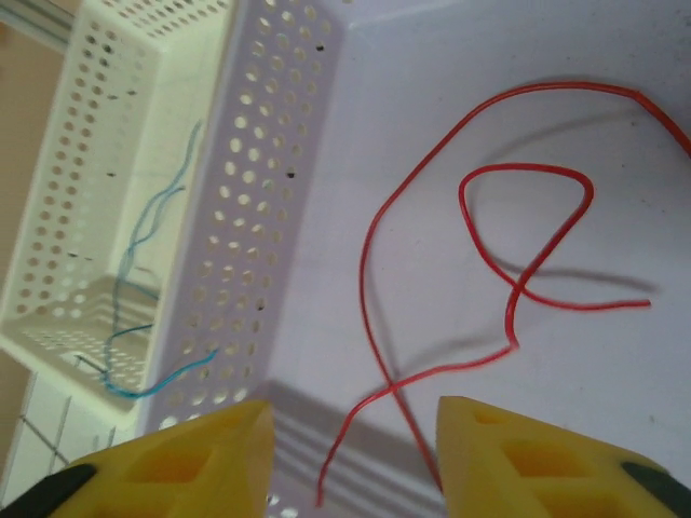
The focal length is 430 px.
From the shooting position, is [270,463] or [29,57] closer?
[270,463]

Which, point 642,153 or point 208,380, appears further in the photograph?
point 208,380

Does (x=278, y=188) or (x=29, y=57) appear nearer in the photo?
(x=278, y=188)

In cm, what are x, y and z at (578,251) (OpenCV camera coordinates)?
(10.4, -0.5, 19.0)

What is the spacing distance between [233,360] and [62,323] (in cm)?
24.2

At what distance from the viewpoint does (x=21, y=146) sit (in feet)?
1.760

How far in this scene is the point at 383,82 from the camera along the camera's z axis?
27.1cm

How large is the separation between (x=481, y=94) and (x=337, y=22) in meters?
0.122

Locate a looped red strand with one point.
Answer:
(518, 291)

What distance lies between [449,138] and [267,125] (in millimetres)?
111

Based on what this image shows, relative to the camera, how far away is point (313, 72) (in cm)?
28.4

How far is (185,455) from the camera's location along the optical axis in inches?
2.80

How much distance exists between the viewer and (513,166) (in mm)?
214

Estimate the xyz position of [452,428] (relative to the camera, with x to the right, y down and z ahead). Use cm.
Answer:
(2.0, 3.1, 8.1)

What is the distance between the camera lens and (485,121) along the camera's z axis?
227 mm

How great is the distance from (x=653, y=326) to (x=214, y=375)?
225mm

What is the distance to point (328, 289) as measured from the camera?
10.56 inches

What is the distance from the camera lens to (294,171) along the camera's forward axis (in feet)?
0.928
